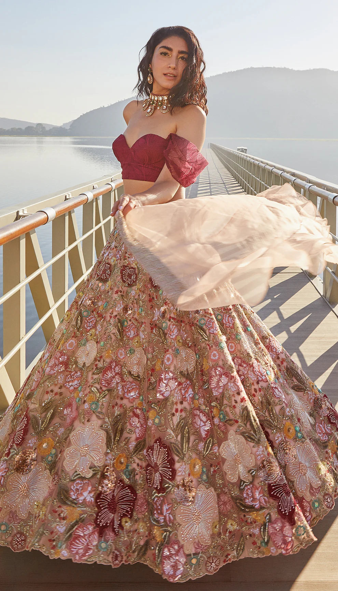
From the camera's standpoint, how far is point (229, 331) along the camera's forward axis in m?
1.29

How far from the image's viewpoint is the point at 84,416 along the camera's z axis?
1.21 m

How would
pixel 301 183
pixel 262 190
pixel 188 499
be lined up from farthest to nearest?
pixel 262 190
pixel 301 183
pixel 188 499

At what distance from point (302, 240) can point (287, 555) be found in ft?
2.53

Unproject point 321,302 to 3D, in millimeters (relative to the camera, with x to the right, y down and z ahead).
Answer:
(998, 47, 3221)

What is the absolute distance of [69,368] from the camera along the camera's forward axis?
4.30 feet

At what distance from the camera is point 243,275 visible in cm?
117

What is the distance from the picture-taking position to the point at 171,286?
3.82 ft

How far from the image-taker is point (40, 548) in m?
1.11

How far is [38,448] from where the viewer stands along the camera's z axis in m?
1.22

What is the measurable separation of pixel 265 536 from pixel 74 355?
25.2 inches

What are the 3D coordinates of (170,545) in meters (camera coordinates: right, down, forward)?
(0.00, 0.55, 1.09)

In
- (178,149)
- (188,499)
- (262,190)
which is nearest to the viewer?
(188,499)

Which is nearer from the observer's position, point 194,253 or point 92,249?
point 194,253

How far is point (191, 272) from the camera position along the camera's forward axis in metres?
1.16

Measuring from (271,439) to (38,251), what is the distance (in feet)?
4.20

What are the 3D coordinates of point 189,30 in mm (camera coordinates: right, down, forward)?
(61, -764, 1422)

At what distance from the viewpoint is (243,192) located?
9844 millimetres

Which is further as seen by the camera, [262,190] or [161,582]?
[262,190]

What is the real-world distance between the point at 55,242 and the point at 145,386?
1.47 m

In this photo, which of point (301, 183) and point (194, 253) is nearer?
point (194, 253)

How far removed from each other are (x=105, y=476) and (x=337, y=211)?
2.63m

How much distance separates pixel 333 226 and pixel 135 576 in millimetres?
2385
